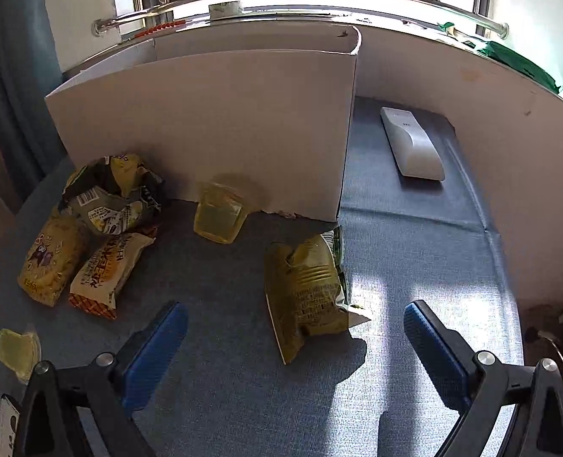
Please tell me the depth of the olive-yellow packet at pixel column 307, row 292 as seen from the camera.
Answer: 4.7 in
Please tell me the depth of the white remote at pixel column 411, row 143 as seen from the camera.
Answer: 8.6 in
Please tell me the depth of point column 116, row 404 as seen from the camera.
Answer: 1.8 in
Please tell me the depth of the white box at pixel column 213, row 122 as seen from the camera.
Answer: 5.7 in
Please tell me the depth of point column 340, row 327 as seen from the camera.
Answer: 5.0 in
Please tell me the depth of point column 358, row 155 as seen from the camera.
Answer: 9.7 in
